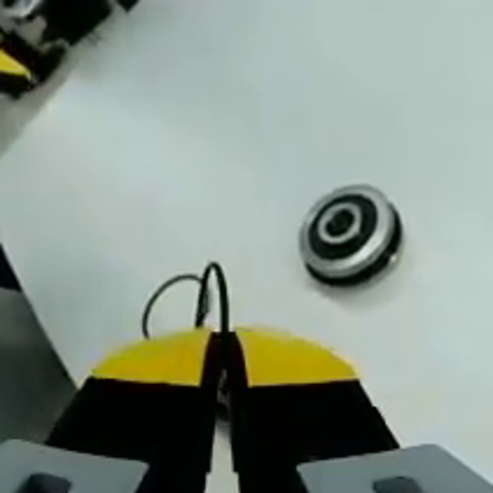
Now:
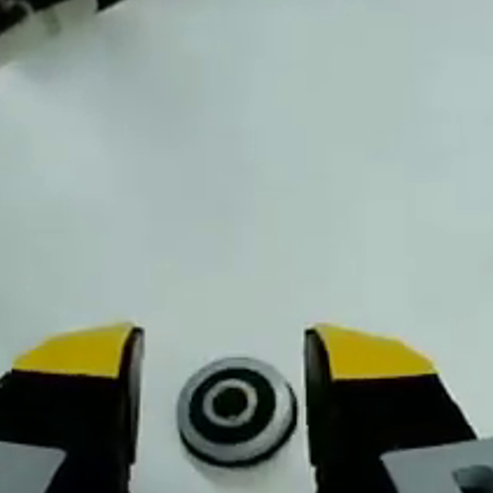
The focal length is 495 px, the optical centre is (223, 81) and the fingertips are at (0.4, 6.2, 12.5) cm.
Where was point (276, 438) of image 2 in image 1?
[382, 248]
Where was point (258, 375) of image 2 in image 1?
[362, 197]
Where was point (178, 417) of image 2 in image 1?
[300, 248]
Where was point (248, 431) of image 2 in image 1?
[358, 243]
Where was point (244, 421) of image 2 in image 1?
[353, 235]
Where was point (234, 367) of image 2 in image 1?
[343, 195]
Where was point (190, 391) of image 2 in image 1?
[304, 227]
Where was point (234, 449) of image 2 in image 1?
[349, 262]
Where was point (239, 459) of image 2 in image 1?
[354, 272]
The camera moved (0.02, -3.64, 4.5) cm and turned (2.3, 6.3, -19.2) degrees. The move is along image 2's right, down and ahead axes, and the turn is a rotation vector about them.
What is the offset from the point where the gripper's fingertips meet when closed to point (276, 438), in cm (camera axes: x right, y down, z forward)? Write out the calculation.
Same point in image 1: (382, 248)
Lens distortion: too large to triangulate
Estimated depth ≈ 13.4 cm
Right of the camera ≈ 1.8 cm
Down from the camera ≈ 12.0 cm
Offset = (right, down, depth) − fingertips = (1.8, 12.0, 13.4) − (0.4, 6.2, 12.5) = (1.4, 5.8, 0.9) cm
If I closed now, would that point be between the fingertips? no
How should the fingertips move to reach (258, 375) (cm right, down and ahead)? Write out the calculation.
Same point in image 1: (362, 197)
Lens distortion: too large to triangulate
Estimated depth ≈ 15.5 cm
Right of the camera ≈ 1.2 cm
Down from the camera ≈ 10.5 cm
Offset = (right, down, depth) − fingertips = (1.2, 10.5, 15.5) − (0.4, 6.2, 12.5) = (0.8, 4.3, 3.0) cm
If I closed now, would that point be between the fingertips? no
